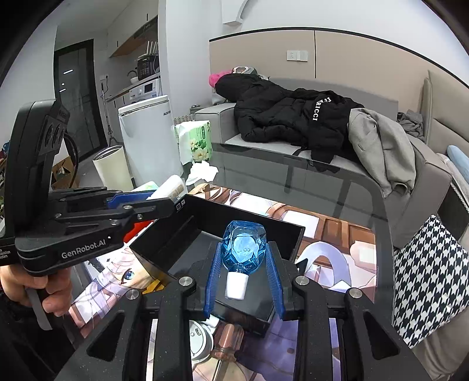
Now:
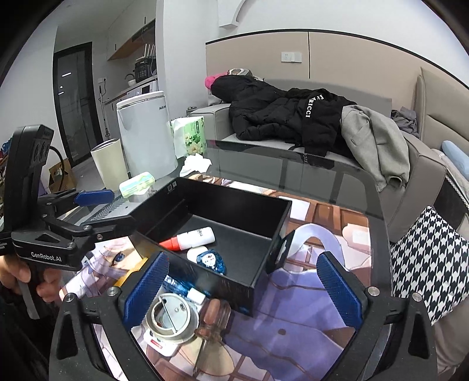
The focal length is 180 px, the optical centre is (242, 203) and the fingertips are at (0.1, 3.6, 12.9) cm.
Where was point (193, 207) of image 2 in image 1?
[202, 223]
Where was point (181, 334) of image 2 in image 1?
[198, 356]
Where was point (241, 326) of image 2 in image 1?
[253, 345]
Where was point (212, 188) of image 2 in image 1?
[222, 208]
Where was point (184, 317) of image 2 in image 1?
[200, 341]
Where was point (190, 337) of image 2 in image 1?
[205, 357]
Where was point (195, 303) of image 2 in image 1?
[209, 325]
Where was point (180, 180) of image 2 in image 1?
[189, 198]
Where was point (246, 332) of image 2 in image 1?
[257, 352]
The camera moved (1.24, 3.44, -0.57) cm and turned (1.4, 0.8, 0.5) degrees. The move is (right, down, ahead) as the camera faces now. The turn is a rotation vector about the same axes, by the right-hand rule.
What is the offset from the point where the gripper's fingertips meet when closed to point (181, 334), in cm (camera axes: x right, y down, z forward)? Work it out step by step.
Match in image 1: (198, 356)
Lens distortion: too large to triangulate
Depth ≈ 12.8 cm
Right of the camera ≈ -5.8 cm
Down from the camera ≈ 12.2 cm
Offset = (right, down, depth) − fingertips = (-5.8, 12.2, 12.8) − (0.1, 3.6, 12.9) = (-5.9, 8.6, -0.1) cm
Between the fingers? no
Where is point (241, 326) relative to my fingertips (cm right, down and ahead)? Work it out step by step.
Match in image 1: (253, 345)
Lens distortion: too large to triangulate
Depth ≈ 15.5 cm
Right of the camera ≈ -0.2 cm
Down from the camera ≈ 12.7 cm
Offset = (right, down, depth) − fingertips = (-0.2, 12.7, 15.5) − (0.1, 3.6, 12.9) = (-0.3, 9.1, 2.6) cm
Between the fingers? no
